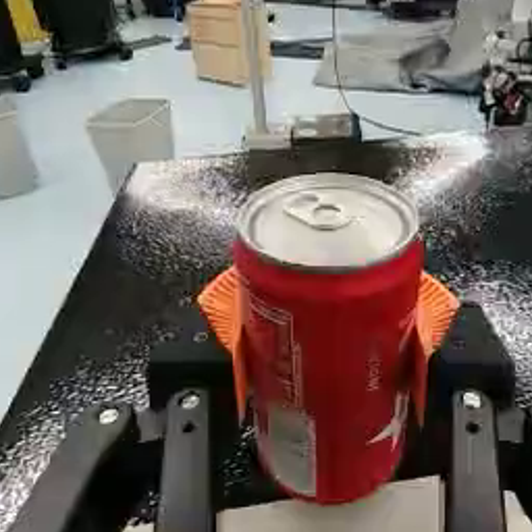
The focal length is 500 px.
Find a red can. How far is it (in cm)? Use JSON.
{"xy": [327, 252], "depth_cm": 13.8}
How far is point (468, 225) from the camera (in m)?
0.364
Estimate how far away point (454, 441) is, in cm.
11.7
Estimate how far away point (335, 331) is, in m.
0.141
